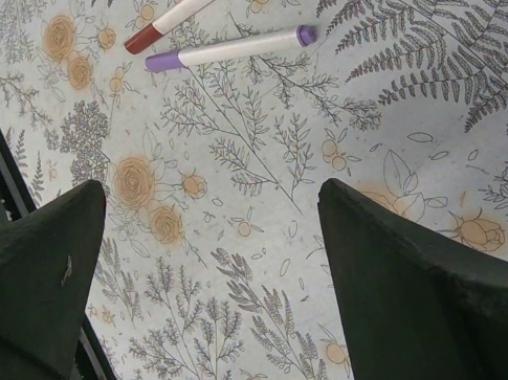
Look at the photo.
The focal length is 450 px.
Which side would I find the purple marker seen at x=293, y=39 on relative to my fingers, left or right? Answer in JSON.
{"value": "right"}
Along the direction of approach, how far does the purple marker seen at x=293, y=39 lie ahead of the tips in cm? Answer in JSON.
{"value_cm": 13.3}
